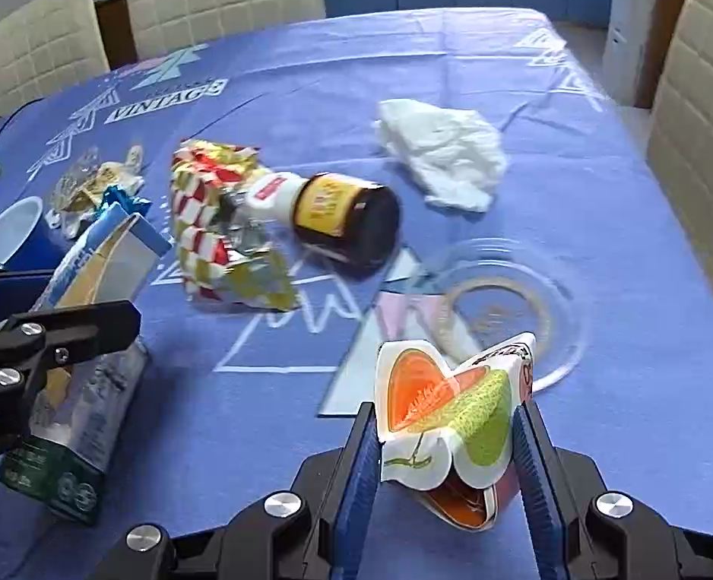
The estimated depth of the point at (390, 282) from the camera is 25.1 centimetres.
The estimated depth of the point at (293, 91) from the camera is 43.8 centimetres.
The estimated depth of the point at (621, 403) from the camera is 18.1 centimetres.
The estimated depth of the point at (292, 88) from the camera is 44.3 centimetres.
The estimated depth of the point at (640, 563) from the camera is 5.2 centimetres.
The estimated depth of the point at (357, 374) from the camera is 21.7 centimetres.
